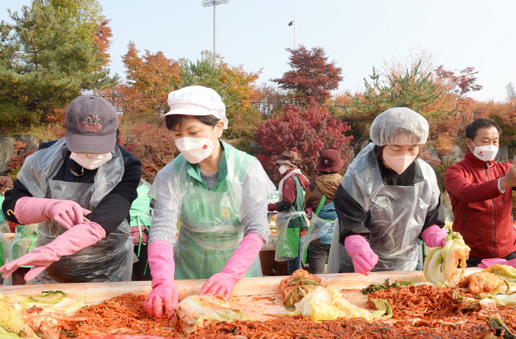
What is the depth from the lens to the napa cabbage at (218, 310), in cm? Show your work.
Edges: (182, 330), (249, 315)
Actual size parallel to the image plane ≈ 34.2 cm
Size in the image = √((249 - 182)² + (330 - 315)²) = 69 px
Focal length ≈ 380 px
Depth = focal length · actual size / size in the image = 380 · 34.2 / 69 = 188.3 cm
